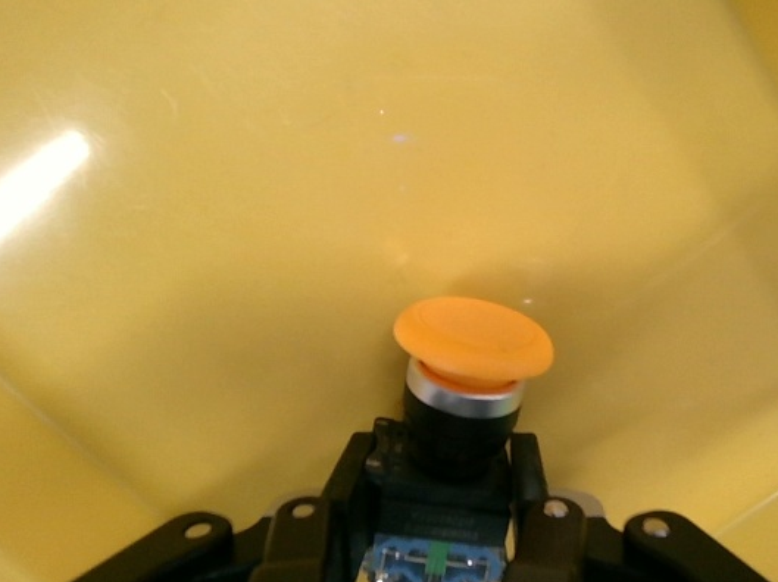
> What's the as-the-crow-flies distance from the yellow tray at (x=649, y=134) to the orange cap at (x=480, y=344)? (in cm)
about 7.4 cm
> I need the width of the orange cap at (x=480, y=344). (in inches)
about 1.4 in
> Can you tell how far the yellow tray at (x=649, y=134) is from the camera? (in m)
about 0.153 m
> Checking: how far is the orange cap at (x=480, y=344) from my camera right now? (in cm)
about 13.4 cm
